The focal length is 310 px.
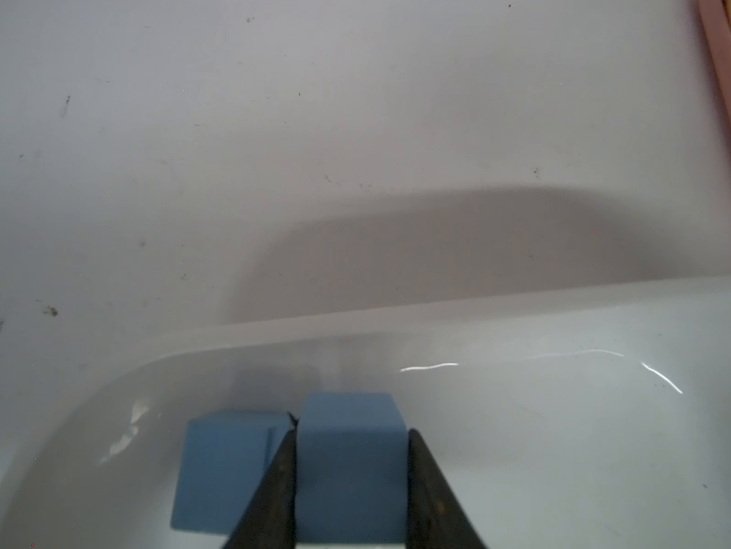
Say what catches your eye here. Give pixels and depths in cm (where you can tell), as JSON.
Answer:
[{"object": "blue cube", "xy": [351, 476], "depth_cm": 8.2}, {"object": "white dish", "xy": [531, 328]}]

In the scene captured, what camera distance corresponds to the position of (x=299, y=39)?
0.601ft

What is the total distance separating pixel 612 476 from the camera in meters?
0.133

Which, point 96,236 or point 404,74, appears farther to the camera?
point 404,74

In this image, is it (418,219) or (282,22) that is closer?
(418,219)

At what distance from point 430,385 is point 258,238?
0.339 ft

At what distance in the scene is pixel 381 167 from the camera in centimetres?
16.5

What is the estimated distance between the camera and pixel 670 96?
181 millimetres

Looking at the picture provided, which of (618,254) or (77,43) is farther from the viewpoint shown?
(77,43)

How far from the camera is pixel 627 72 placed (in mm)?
185

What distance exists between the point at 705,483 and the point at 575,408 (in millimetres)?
54

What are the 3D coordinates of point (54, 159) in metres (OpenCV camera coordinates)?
(-0.170, -0.059, 0.159)

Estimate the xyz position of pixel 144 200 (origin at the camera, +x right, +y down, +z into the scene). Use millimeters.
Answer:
(-116, -36, 156)

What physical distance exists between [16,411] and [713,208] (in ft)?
1.126

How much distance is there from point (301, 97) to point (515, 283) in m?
0.147

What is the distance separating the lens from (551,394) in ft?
0.453

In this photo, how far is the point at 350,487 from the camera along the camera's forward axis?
0.081 metres

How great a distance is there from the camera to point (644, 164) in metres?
0.170
